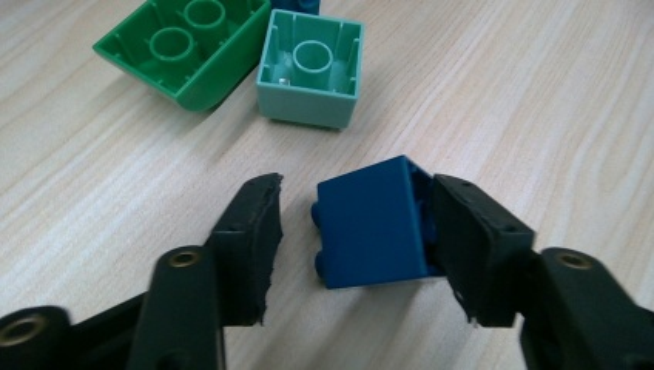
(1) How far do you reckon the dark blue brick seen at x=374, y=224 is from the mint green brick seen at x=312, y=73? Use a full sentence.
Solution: The estimated distance from the mint green brick seen at x=312, y=73 to the dark blue brick seen at x=374, y=224 is 2.0 inches.
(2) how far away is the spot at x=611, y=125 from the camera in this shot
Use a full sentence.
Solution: The spot at x=611, y=125 appears at a camera distance of 5.5 inches.
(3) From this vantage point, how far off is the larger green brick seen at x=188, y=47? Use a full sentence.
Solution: Along the camera's viewing axis, the larger green brick seen at x=188, y=47 is 4.3 inches out.
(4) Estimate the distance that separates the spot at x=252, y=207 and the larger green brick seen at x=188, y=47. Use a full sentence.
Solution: A straight line from the spot at x=252, y=207 to the larger green brick seen at x=188, y=47 would be 2.6 inches long.
